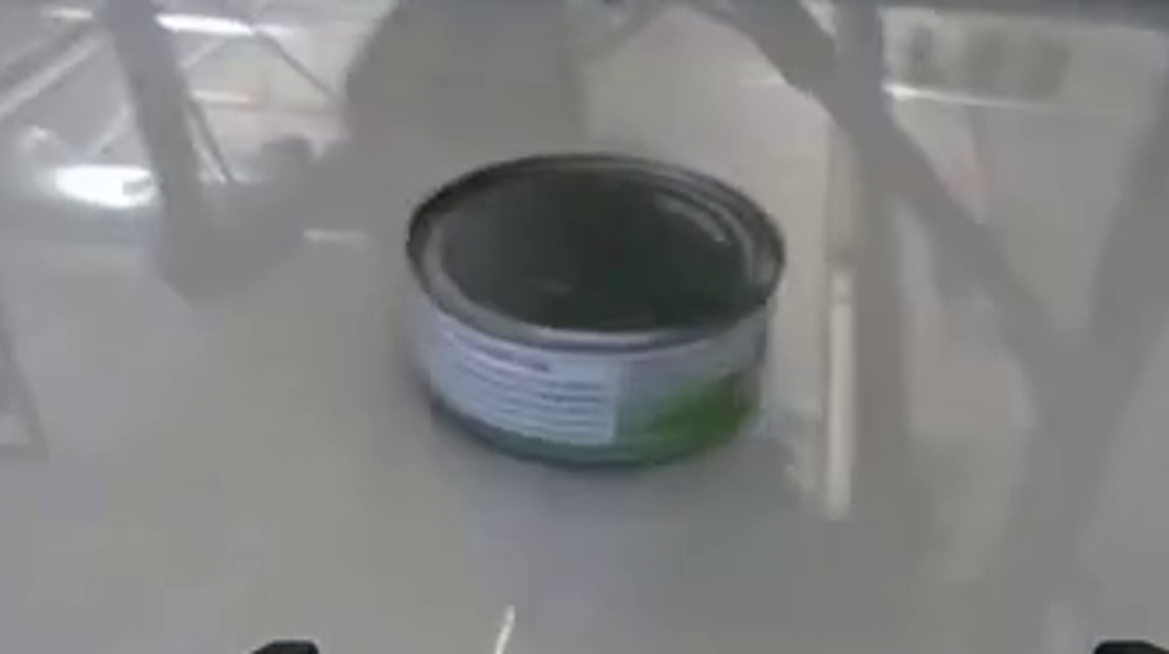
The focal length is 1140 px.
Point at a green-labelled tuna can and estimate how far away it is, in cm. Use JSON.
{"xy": [593, 257], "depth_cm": 25.4}
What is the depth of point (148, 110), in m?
0.377
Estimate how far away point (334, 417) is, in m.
0.260
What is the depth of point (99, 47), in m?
0.416
